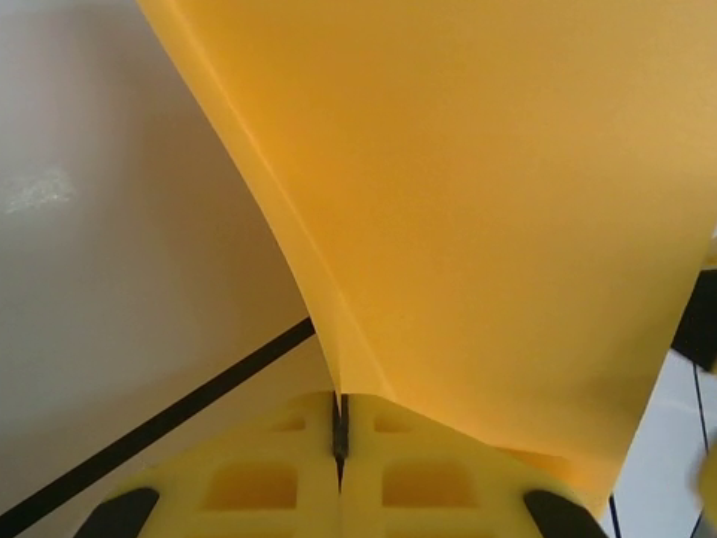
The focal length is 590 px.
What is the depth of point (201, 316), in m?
0.10
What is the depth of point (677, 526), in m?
0.26
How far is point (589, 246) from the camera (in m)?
0.09
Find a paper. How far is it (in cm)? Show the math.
Position in the image: (486, 145)
Opposite edges: (157, 33), (706, 250)
Apparent size = √((706 - 157)² + (250 - 33)²) = 590 px
Real size ≈ 9.0 cm
Depth = focal length · real size / apparent size = 590 · 9.0 / 590 = 9.0 cm
